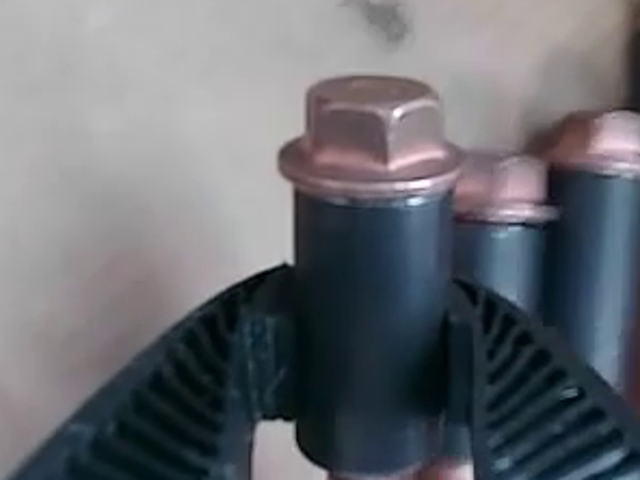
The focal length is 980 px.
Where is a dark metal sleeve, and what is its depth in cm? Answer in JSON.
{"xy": [372, 262], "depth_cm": 11.3}
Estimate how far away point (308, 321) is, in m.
0.117
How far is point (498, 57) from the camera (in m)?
0.187
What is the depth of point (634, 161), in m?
0.174
